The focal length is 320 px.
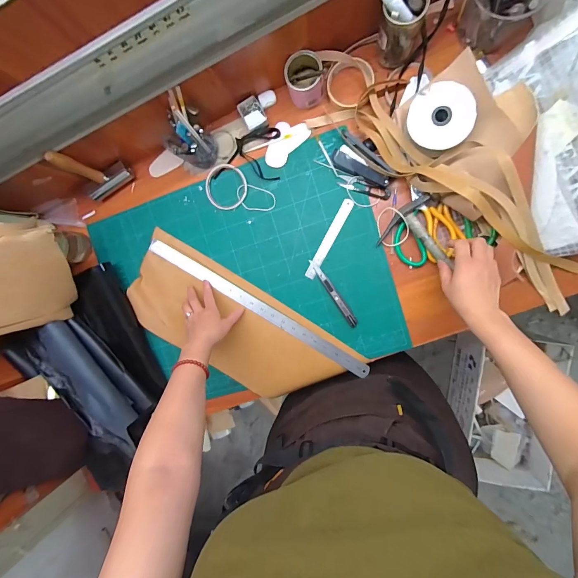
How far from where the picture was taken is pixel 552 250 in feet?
1.741

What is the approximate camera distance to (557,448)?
0.342 m

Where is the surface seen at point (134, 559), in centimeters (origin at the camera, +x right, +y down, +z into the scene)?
(-14.0, 24.5, 28.8)

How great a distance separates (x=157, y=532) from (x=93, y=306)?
20.18 inches

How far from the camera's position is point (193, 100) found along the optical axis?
58.1cm

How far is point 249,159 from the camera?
62.8cm

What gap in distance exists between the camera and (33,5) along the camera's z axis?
0.328 m

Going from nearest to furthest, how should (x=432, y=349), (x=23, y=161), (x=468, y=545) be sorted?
(x=468, y=545)
(x=23, y=161)
(x=432, y=349)

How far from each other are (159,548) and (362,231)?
0.545m

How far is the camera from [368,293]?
629 mm

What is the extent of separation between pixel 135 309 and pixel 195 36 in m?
0.507

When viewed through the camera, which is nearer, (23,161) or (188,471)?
(188,471)

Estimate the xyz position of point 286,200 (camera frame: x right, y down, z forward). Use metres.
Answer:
(-0.005, -0.177, 0.632)

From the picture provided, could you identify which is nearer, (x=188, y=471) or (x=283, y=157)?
(x=188, y=471)

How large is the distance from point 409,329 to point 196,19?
0.598 m

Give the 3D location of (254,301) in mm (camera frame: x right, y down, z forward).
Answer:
(-71, 26, 658)

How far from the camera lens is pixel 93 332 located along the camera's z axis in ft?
2.216

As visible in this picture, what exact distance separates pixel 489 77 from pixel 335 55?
0.844 ft

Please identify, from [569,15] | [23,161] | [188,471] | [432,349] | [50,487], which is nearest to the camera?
[188,471]

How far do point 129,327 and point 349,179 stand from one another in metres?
0.553

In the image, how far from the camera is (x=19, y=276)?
55.2cm

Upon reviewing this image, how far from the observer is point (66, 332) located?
648 mm

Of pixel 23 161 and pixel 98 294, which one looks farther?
pixel 98 294
